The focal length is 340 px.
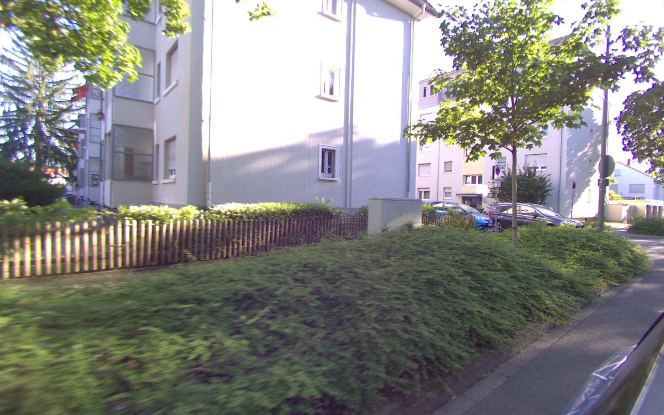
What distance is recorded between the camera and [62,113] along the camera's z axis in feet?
143

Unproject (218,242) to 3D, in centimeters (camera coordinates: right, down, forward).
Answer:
(-224, 78, 706)

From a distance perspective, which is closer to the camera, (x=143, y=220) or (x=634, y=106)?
(x=143, y=220)

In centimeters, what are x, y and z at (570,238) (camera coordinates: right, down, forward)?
(582, 79, 825)

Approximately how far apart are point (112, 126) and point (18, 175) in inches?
505

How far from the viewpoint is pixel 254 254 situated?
778 centimetres

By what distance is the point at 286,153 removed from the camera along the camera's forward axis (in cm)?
1209

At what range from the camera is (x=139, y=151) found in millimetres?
13657

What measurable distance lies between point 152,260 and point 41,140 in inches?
1897

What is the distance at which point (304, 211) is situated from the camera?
8.54 meters

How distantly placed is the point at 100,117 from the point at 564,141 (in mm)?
32756

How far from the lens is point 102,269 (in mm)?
5918

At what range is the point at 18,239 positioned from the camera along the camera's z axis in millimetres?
5113

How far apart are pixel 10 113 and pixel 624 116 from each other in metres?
69.6

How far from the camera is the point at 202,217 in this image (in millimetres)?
7265

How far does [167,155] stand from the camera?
12611mm

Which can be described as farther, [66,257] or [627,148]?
[627,148]

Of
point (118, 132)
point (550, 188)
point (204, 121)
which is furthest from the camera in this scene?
point (550, 188)

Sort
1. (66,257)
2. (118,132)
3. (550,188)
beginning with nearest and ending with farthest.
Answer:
1. (66,257)
2. (118,132)
3. (550,188)

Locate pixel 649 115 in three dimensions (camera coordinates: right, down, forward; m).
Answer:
(26.28, -6.89, 27.97)

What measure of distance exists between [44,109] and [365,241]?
54195 millimetres

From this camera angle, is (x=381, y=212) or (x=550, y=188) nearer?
(x=381, y=212)

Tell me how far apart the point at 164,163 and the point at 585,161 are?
34.3 metres
